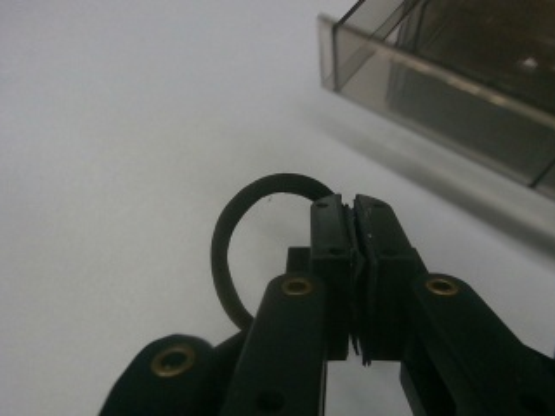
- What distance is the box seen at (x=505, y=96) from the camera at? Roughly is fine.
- That's 0.09 meters.
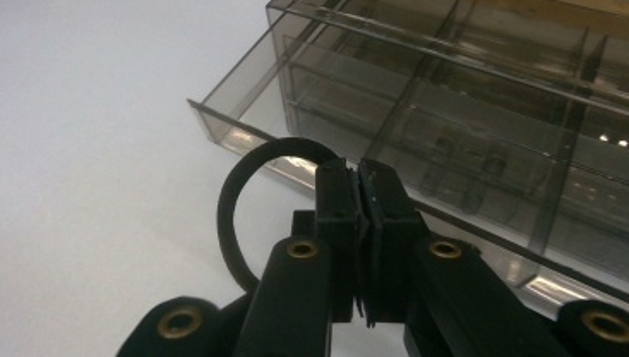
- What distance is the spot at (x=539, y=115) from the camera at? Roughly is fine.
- That's 0.16 meters.
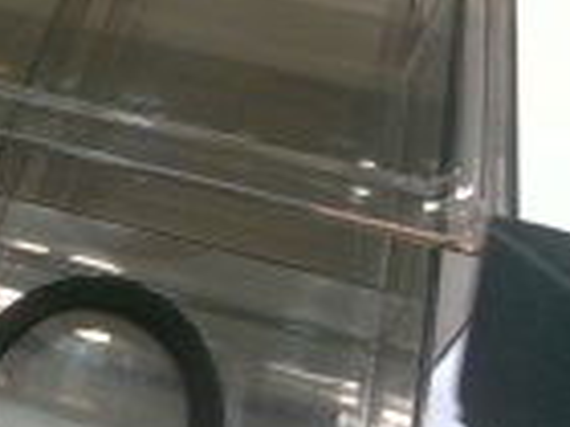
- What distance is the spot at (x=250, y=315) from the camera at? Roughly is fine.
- That's 0.16 meters.
